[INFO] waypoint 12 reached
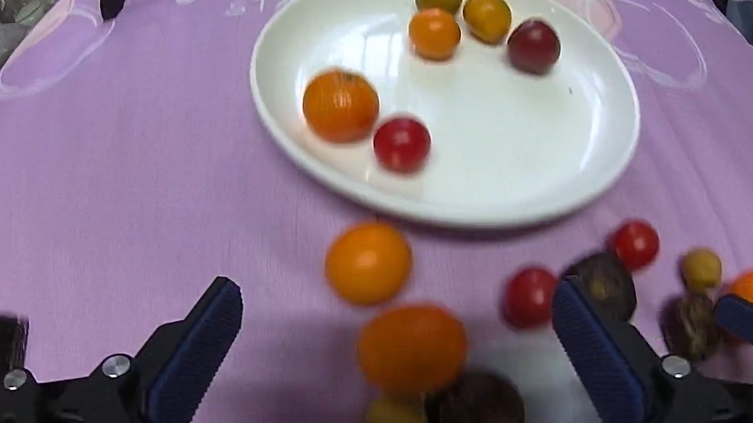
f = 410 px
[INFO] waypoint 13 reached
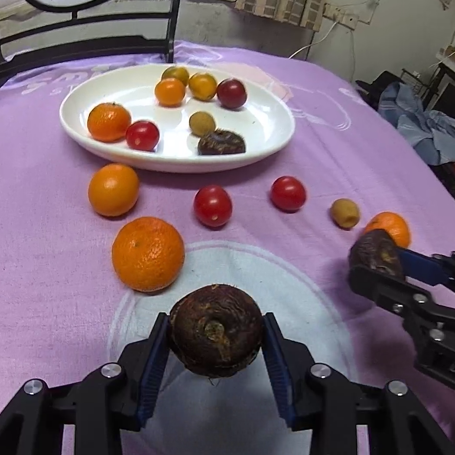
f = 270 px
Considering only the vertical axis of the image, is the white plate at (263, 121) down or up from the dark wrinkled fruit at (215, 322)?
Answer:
up
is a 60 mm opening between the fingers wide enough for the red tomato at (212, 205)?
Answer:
yes
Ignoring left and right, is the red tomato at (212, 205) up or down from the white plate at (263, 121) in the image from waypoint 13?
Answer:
down
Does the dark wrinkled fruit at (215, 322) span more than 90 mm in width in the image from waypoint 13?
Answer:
no
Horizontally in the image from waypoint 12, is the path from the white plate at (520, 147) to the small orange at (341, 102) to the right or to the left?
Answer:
left
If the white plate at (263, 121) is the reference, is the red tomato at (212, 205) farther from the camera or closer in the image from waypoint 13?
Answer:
closer
